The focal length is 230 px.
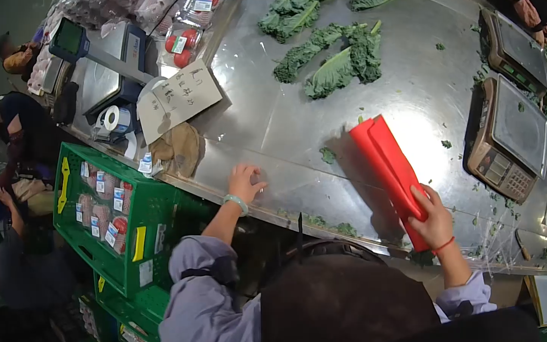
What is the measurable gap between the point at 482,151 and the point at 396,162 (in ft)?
1.13

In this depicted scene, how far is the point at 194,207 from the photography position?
2.876 ft

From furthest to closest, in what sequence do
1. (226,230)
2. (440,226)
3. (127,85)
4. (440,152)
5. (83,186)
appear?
(83,186), (127,85), (440,152), (226,230), (440,226)

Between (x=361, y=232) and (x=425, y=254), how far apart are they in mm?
201

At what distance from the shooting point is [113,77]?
62.1 cm

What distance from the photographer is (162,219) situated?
2.321 feet

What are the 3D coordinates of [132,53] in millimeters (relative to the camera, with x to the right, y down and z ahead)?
(-543, -430, 675)

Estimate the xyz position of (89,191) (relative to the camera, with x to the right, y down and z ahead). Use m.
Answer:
(-0.797, 0.096, 0.767)

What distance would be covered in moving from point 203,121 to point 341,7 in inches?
23.93

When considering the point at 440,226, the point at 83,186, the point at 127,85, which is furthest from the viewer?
the point at 83,186

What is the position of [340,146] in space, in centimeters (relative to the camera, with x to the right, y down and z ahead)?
(18.4, -6.6, 62.3)

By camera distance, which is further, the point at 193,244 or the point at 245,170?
the point at 245,170

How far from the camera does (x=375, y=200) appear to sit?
0.68 meters

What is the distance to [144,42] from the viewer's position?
0.75m

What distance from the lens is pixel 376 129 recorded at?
1.483 ft

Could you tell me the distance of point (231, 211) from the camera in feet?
1.74

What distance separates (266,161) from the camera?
663 mm

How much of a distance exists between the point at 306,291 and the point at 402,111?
1.857 feet

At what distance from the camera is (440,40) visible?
0.56m

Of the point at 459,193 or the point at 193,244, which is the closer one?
the point at 193,244

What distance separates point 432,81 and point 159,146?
89.0 centimetres

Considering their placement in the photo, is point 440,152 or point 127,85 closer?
point 440,152

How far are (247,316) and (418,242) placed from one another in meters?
0.41
